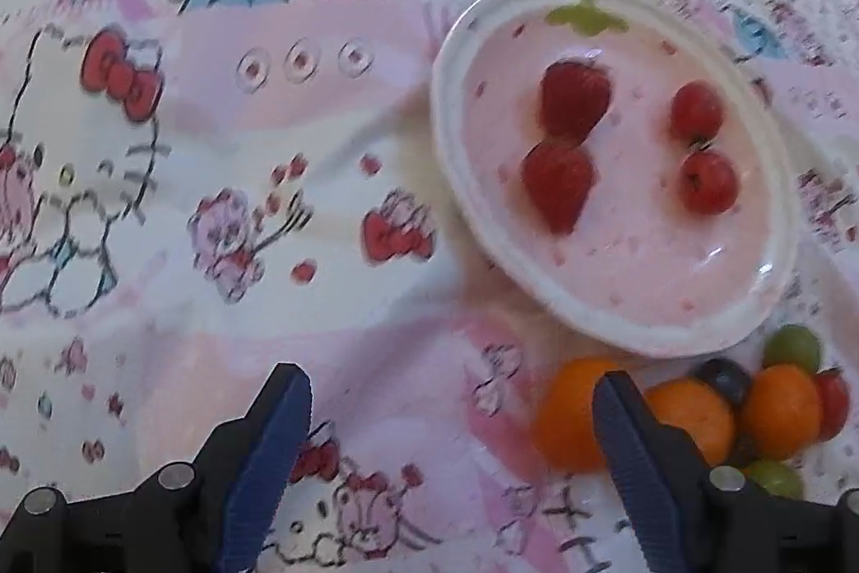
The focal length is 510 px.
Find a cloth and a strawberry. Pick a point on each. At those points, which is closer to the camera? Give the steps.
Cloth: pixel (124, 184), depth ~ 17.2 cm
Strawberry: pixel (559, 176), depth ~ 20.0 cm
Comparison: 17.2 < 20.0
Closer: cloth
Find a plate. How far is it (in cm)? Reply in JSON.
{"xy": [645, 277], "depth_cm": 21.6}
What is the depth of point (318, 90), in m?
0.20
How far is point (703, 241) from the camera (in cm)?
23.3
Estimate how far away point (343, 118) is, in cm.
20.0
